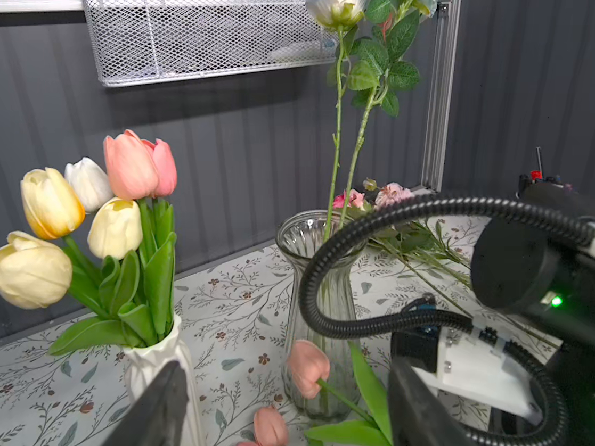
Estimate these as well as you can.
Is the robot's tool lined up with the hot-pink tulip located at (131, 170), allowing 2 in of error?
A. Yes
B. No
B
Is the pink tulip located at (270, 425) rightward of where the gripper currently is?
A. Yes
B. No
B
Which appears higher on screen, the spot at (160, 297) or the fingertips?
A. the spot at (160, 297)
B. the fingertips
A
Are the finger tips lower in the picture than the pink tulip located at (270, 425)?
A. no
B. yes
A
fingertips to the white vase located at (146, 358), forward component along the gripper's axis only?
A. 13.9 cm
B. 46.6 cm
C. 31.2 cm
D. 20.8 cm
A
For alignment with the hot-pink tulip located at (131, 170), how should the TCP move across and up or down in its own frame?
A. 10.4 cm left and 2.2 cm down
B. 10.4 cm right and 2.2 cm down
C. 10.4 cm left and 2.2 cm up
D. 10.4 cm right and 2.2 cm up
A
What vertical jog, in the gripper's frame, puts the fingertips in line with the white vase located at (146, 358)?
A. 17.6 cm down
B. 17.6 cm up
A
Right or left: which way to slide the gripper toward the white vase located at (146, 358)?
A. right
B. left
B
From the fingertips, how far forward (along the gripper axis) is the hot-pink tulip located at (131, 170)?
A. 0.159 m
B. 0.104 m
A
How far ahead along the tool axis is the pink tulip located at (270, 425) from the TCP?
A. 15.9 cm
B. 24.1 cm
A
